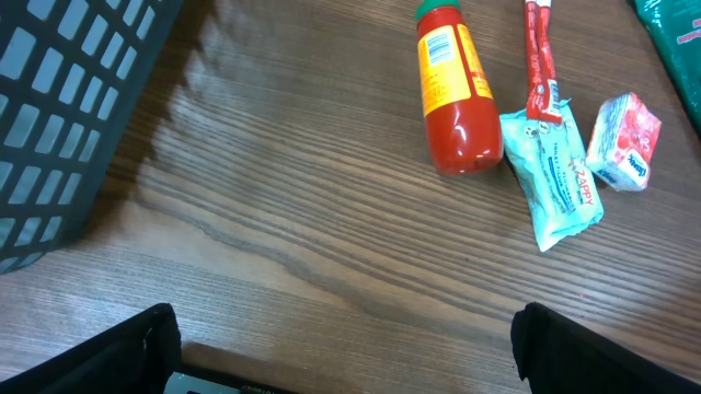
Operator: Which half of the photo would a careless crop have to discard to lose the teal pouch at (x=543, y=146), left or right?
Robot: right
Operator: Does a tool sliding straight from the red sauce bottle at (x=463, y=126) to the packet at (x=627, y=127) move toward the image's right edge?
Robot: yes
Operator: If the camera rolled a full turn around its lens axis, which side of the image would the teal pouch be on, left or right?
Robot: right
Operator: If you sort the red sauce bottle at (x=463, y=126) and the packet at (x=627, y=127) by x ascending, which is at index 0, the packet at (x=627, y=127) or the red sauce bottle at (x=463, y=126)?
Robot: the red sauce bottle
